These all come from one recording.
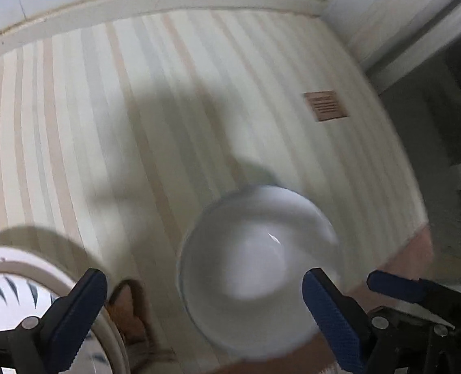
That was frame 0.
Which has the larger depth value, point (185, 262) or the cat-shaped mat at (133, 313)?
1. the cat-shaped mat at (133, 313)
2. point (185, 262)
1
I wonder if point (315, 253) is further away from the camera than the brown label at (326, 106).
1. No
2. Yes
1
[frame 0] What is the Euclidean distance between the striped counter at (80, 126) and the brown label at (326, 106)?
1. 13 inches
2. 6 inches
1
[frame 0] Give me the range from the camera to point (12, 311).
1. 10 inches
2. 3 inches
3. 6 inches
3
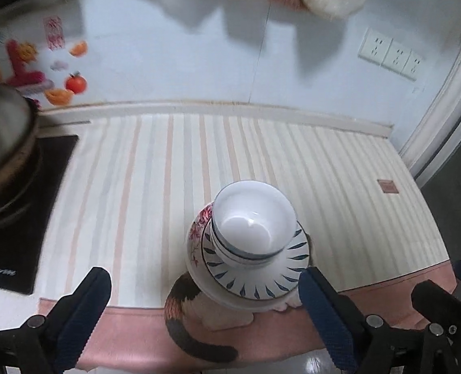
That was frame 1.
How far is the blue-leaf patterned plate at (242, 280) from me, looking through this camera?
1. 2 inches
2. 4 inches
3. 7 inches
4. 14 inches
4
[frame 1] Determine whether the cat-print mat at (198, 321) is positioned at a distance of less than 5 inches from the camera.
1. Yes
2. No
2
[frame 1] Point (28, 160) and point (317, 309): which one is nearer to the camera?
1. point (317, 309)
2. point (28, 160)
1
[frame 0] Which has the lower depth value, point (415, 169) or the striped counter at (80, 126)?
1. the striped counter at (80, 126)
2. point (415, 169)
1
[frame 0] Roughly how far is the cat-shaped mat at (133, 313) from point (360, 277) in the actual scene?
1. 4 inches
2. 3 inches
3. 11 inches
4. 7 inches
3
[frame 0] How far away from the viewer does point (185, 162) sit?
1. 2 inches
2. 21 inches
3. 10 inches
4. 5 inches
3
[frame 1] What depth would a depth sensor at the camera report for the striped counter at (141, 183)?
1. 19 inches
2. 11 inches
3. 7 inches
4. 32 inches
1
